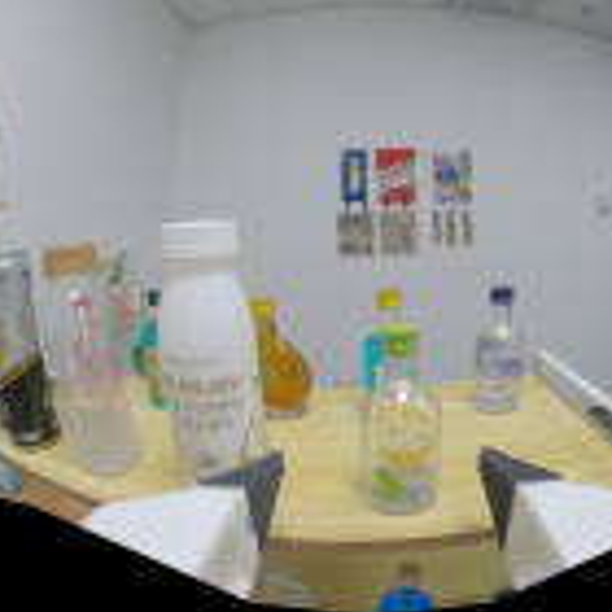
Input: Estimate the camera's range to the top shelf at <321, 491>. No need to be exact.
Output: 20 centimeters.
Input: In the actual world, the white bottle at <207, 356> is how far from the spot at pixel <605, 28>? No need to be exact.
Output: 279 centimeters.
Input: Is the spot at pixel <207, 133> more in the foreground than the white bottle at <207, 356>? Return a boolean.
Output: False
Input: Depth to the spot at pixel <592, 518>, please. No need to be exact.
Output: 6 centimeters.
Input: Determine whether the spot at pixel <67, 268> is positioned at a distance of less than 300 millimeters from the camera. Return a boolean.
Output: True
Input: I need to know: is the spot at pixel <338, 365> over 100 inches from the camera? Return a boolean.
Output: False
